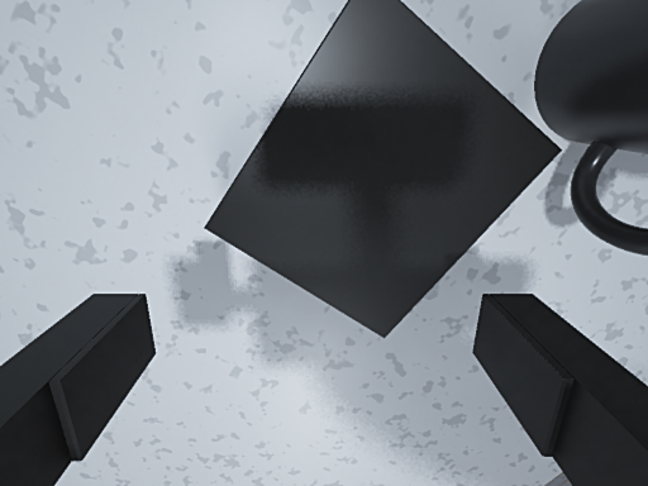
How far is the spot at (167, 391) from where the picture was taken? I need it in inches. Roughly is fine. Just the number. 10
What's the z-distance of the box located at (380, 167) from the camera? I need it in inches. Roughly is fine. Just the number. 6
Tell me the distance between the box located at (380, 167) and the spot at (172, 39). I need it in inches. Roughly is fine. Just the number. 4
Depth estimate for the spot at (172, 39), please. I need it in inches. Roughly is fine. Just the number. 6
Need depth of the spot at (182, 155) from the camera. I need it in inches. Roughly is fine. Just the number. 7
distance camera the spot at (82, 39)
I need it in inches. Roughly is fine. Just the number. 6
